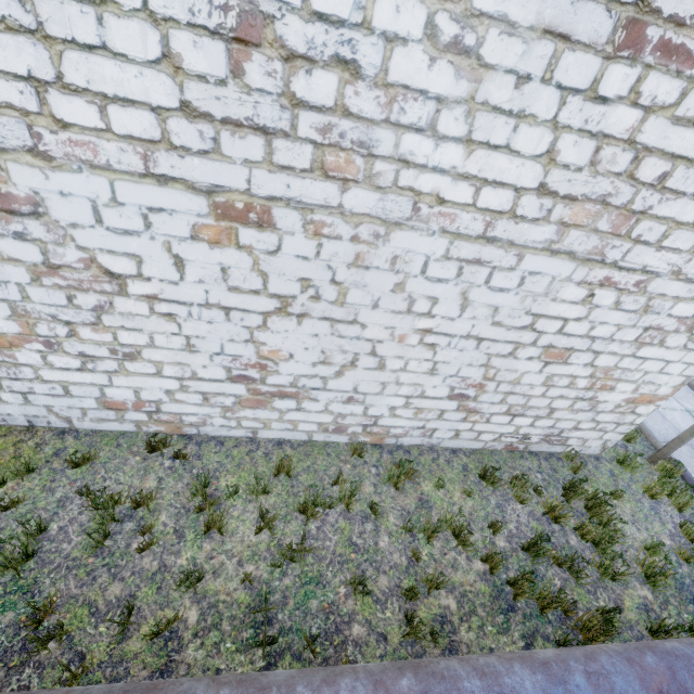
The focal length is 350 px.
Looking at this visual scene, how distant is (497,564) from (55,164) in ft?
21.3

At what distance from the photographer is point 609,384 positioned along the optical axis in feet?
17.5

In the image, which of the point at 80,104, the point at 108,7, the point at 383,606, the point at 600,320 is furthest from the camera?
the point at 600,320

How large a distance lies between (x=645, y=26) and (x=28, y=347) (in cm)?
648

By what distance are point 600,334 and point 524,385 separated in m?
1.17

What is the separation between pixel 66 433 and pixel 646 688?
6.97 meters

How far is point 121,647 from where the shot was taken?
11.1 feet

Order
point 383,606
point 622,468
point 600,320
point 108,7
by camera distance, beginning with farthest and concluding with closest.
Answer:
point 622,468 > point 600,320 > point 383,606 > point 108,7

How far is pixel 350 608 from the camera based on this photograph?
401 cm

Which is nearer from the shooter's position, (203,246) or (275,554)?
(203,246)

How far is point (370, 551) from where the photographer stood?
14.9 feet

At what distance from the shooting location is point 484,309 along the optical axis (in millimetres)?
4172

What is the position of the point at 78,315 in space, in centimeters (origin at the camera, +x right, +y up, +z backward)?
(-290, 35, -375)

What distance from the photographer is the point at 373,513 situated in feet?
16.0

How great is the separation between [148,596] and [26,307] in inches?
131

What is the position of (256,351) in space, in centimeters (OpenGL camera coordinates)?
(-112, -6, -430)

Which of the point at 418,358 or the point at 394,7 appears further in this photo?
the point at 418,358

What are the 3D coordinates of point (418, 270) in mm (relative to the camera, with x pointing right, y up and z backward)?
(767, 826, -3748)

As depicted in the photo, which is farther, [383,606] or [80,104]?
[383,606]

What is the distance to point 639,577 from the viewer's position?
5027mm

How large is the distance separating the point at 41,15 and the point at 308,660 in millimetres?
5811

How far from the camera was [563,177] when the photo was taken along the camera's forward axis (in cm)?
323

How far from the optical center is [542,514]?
5.39 m
